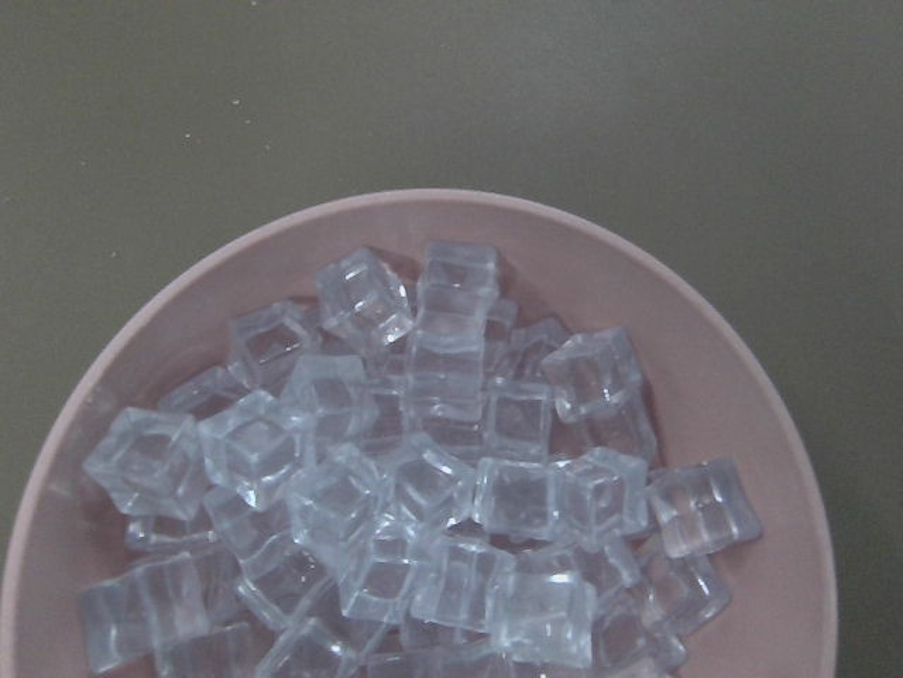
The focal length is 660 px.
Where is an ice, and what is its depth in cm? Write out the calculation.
Pixel: (146, 462)
Opposite edges: (141, 514), (151, 412)
Size in pixels = sqrt((151 - 141)^2 + (514 - 412)^2) = 102 px
Actual size: about 2.9 cm
Depth = focal length * actual size / size in pixels = 660 * 2.9 / 102 = 18.8 cm
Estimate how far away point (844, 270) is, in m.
0.30
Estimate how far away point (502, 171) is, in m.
0.29
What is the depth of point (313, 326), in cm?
20.4
